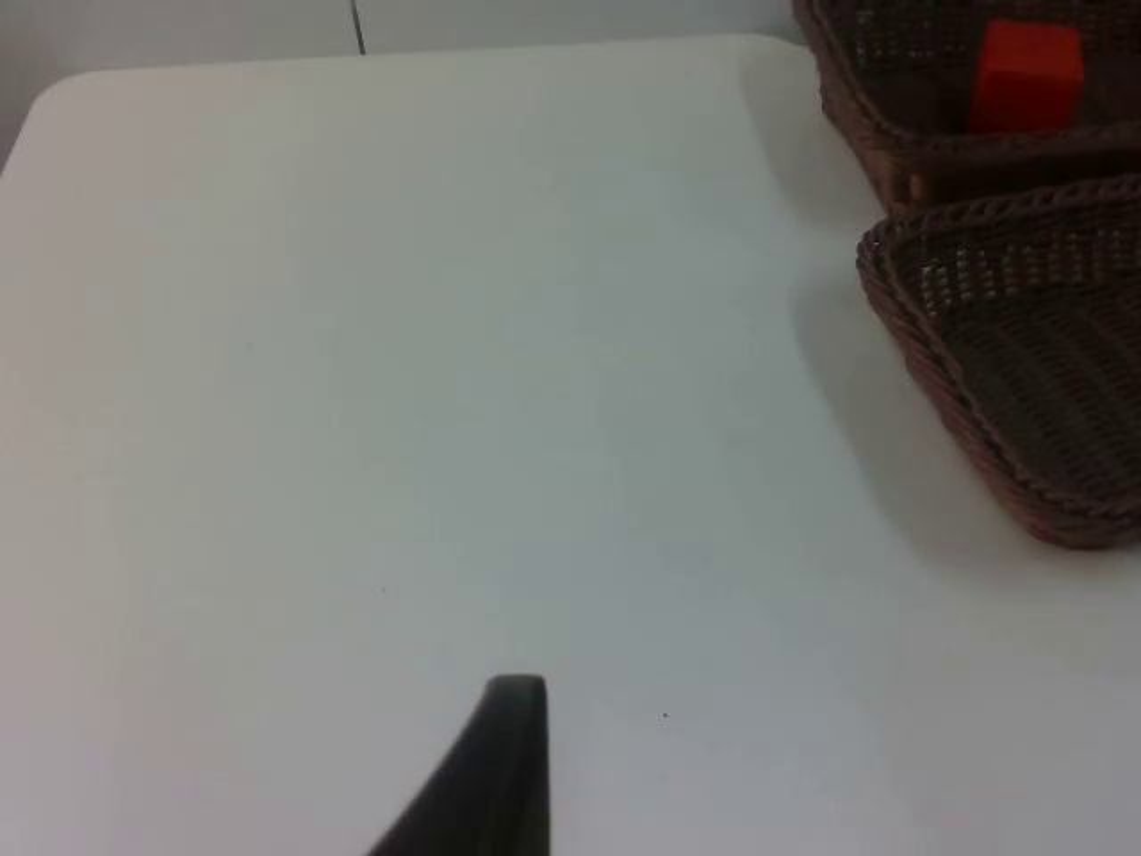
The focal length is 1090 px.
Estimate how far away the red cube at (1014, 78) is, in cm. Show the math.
True span ≈ 5.3 cm
Edges: (978, 75), (1081, 85)
Apparent span = √((1081 − 978)² + (85 − 75)²) = 103 px
Distance = focal length × true span / apparent span = 1090 × 5.3 / 103 = 56.1 cm
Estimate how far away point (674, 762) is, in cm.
41.6
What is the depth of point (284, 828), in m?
0.403
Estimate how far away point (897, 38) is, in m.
0.678
